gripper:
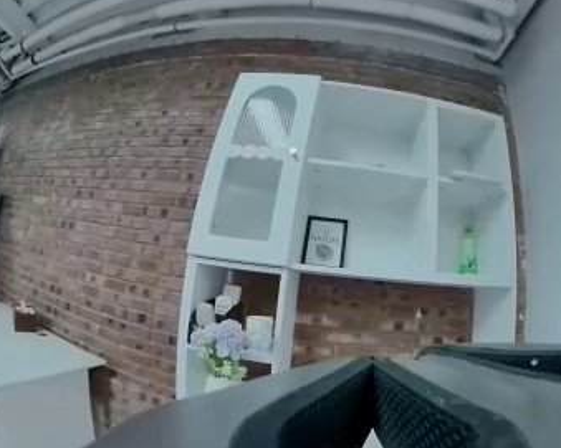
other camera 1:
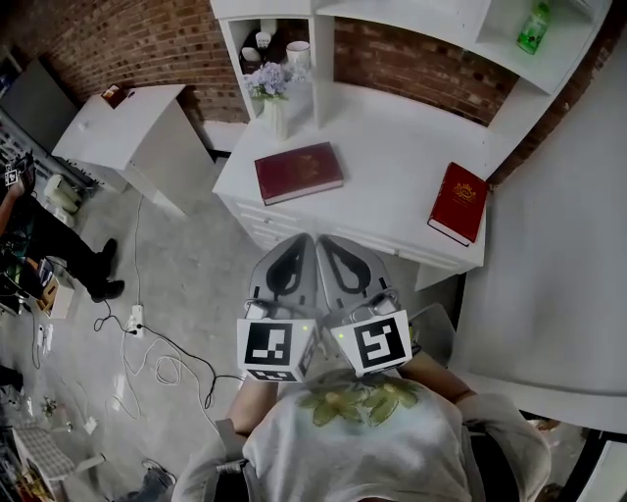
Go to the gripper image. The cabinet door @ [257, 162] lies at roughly 76 centimetres from the camera.
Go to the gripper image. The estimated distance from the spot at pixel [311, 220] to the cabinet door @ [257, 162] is 30 centimetres.
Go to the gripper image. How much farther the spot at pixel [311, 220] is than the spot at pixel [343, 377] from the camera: 84 centimetres.
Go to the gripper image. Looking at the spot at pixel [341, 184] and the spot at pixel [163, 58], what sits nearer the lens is the spot at pixel [341, 184].
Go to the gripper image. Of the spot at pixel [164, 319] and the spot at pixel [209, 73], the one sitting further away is the spot at pixel [209, 73].
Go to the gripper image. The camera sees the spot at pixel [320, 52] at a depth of 124 centimetres.
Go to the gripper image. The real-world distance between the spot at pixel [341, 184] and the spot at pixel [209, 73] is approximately 106 centimetres.
